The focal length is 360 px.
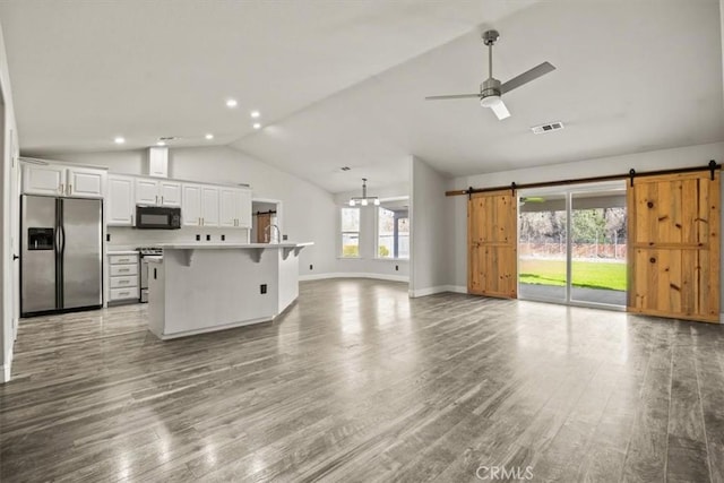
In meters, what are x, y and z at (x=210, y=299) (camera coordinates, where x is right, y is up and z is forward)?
(-1.79, -0.68, 4.24)

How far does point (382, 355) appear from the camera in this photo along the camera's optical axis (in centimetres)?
342

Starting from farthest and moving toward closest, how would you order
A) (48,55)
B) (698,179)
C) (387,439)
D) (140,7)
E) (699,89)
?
(698,179) → (699,89) → (48,55) → (140,7) → (387,439)

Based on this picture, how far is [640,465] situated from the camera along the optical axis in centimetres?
177

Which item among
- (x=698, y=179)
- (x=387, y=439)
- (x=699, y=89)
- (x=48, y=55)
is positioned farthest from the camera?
(x=698, y=179)

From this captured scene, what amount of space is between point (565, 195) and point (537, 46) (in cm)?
342

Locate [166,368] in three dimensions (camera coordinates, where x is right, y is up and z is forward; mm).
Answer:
(-1688, -1096, 3090)

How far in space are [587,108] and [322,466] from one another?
4.94 meters

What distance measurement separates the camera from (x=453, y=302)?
20.7ft

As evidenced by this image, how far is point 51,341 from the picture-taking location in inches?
154

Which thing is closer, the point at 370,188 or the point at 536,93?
the point at 536,93

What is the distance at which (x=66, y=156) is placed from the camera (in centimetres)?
605

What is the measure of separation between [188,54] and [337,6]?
1442 mm

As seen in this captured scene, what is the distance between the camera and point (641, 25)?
10.5 feet

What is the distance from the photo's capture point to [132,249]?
6574mm

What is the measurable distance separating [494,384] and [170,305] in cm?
337

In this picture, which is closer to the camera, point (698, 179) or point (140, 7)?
point (140, 7)

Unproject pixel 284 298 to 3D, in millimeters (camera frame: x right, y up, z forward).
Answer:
(-1213, -886, 5594)

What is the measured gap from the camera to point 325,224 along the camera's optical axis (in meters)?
10.2

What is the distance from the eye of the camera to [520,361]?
10.8ft

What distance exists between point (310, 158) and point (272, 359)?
5.61m

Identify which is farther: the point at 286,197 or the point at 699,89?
the point at 286,197

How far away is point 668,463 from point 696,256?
179 inches
